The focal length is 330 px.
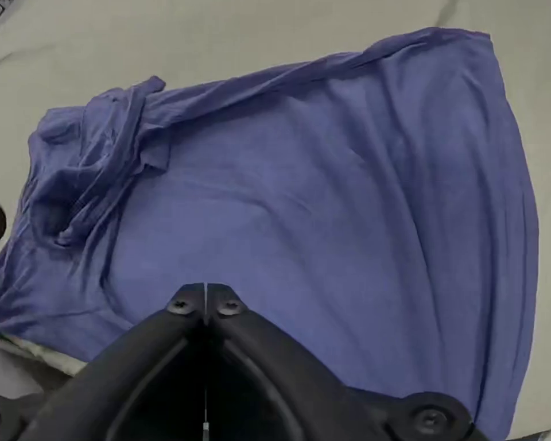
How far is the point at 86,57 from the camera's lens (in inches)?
16.91

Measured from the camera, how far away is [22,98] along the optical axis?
0.439m

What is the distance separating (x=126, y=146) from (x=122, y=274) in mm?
129

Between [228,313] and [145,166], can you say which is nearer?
[228,313]

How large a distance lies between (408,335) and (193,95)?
0.944ft

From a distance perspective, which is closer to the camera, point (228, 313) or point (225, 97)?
point (228, 313)

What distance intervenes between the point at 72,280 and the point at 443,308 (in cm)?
31.9

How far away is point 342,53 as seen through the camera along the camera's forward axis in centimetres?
30.2

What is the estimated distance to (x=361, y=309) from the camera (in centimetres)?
23.2

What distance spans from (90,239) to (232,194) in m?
0.149

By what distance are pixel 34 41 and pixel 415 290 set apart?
2.824 feet

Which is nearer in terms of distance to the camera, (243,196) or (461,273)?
(461,273)

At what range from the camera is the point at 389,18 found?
31.8 centimetres

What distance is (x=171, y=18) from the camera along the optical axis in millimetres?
412

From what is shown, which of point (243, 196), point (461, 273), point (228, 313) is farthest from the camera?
point (243, 196)

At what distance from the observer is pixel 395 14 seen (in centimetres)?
31.9

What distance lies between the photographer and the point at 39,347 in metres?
0.270

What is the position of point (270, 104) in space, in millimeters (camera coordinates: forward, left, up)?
(309, 3, 113)

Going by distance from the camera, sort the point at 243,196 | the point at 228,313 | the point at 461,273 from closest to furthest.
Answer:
the point at 228,313 < the point at 461,273 < the point at 243,196

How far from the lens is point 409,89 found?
0.279 metres

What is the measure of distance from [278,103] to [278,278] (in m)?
0.168

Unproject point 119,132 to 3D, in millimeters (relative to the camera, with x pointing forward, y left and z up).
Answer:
(296, 158, 86)

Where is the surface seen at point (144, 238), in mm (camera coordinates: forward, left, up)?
(285, 119, -19)
